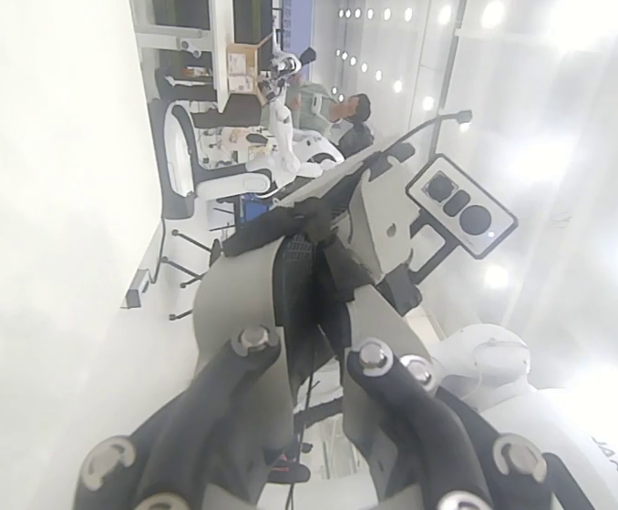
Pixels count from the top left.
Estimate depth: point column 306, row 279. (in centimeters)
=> 12.5 cm
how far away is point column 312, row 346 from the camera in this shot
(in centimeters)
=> 12.6 cm
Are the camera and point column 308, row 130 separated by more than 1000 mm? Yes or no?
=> Yes
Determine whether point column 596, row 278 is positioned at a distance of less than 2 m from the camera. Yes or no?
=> No
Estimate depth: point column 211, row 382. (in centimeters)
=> 8.7 cm
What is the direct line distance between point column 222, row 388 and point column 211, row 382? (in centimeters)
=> 0.3 cm
